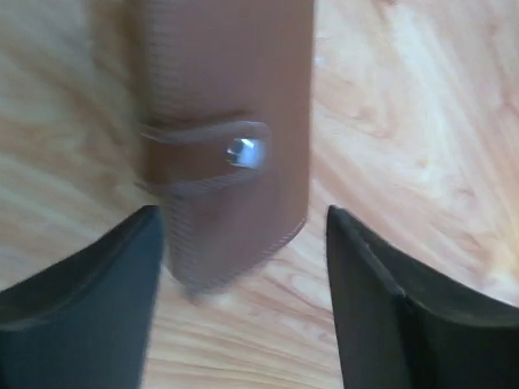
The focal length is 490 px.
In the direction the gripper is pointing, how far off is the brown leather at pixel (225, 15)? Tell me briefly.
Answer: That'd be 4.2 cm.
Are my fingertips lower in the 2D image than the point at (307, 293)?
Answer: No.
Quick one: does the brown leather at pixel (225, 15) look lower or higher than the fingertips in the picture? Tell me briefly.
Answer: In the picture, the brown leather at pixel (225, 15) appears higher than the fingertips.
